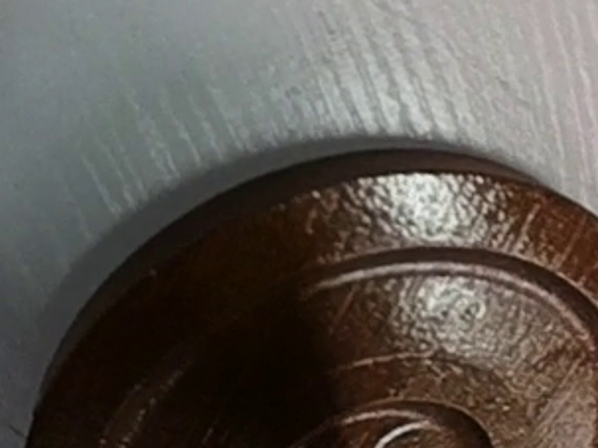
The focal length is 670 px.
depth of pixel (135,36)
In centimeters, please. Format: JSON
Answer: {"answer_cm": 7.8}
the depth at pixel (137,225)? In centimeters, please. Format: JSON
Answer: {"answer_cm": 8.6}
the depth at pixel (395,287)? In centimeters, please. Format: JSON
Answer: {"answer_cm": 8.7}
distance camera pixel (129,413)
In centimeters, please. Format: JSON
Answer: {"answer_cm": 8.6}
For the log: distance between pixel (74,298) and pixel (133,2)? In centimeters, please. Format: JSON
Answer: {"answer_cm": 4.0}
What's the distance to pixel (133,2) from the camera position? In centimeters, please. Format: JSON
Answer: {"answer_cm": 7.6}
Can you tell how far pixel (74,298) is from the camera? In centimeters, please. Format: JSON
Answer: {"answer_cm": 8.8}
